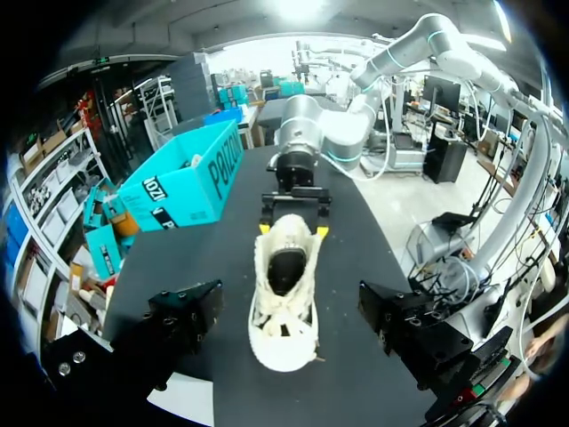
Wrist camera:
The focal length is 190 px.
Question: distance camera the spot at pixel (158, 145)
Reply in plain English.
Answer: 119.8 inches.

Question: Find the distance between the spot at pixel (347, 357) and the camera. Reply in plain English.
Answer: Roughly 8.2 inches.

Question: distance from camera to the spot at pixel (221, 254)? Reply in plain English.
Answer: I'd say 14.5 inches.

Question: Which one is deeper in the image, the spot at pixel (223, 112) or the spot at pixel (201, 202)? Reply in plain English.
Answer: I'd go with the spot at pixel (223, 112).

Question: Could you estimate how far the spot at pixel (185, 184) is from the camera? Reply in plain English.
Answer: 14.1 inches from the camera.

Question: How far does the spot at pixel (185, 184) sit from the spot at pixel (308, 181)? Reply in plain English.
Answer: roughly 10.3 inches

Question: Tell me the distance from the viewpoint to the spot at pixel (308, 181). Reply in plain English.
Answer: The depth is 13.6 inches.

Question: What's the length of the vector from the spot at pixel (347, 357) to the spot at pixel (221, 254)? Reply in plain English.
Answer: That's roughly 11.9 inches.

